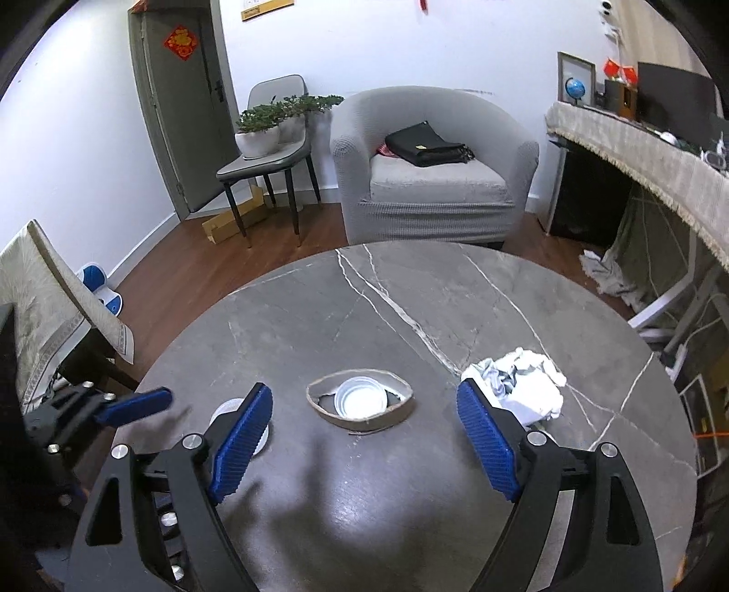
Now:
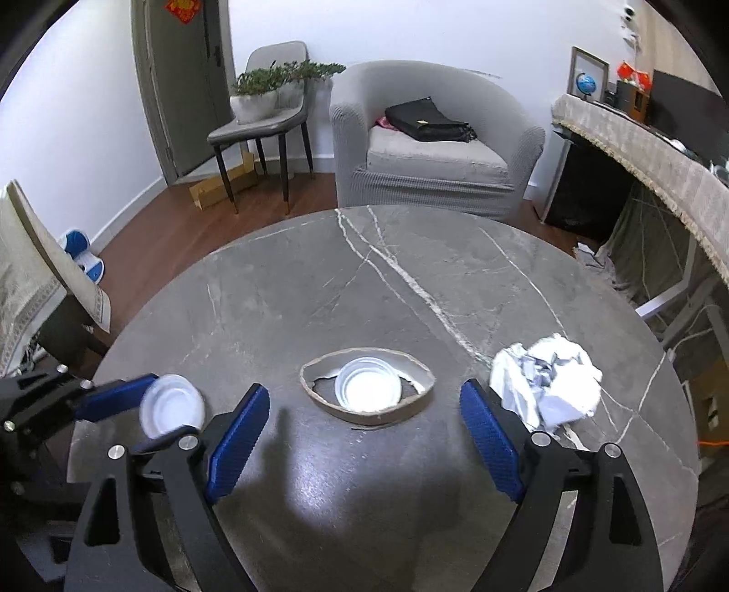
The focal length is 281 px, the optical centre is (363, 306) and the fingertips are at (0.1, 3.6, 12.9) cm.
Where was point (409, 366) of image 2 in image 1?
[393, 382]
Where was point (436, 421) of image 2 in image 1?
[420, 426]
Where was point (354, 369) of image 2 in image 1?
[350, 387]
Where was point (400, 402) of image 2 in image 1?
[385, 410]
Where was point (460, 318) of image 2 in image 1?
[442, 339]
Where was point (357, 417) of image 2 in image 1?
[351, 423]
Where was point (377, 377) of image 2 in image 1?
[369, 391]
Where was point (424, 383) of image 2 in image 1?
[405, 394]
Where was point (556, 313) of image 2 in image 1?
[535, 328]
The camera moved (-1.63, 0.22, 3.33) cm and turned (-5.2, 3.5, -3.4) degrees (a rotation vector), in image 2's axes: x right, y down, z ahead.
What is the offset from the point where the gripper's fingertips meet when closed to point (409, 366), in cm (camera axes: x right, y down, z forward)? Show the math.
In image 1: (393, 382)
Lens distortion: small
Corrected for the turn = (393, 382) rotated by (5.2, -3.5, 3.4) degrees = (372, 356)
Parallax in x = 372 − 409 = -37 px
Pixels from centre = 372 − 363 = 9 px
Depth = (focal length × move right − pixels from centre × move ahead) ÷ parallax = (281 × (-1.63) − 9 × 3.33) ÷ (-37) = (-458.03 − 29.97) ÷ (-37) = -488 ÷ (-37) = 13.2 cm
Right of the camera = (x − centre x) × depth ÷ focal length = (409 − 363) × 13.2 ÷ 281 = 2.2 cm
Down from the camera = (y − centre y) × depth ÷ focal length = (366 − 306) × 13.2 ÷ 281 = 2.8 cm
Offset = (right, down, depth) − fingertips = (2.2, 2.8, 13.2) − (0.1, 3.6, 12.9) = (2.1, -0.8, 0.3) cm
Between the fingers? maybe
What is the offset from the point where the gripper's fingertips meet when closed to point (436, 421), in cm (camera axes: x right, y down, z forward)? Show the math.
In image 1: (420, 426)
Lens distortion: too large to triangulate
Estimated depth ≈ 12.8 cm
Right of the camera ≈ 3.6 cm
Down from the camera ≈ 5.7 cm
Offset = (right, down, depth) − fingertips = (3.6, 5.7, 12.8) − (0.1, 3.6, 12.9) = (3.5, 2.1, -0.1) cm
Between the fingers? no
